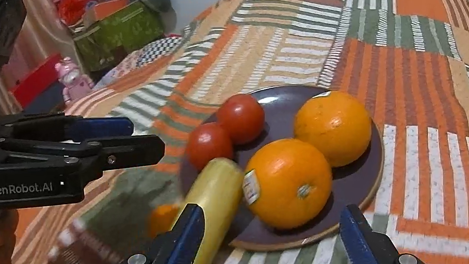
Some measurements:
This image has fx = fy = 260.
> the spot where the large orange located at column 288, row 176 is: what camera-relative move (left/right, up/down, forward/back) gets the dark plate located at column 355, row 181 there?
Left: 5.7cm / up: 1.0cm / back: 3.8cm.
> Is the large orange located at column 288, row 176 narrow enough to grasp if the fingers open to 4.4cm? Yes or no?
No.
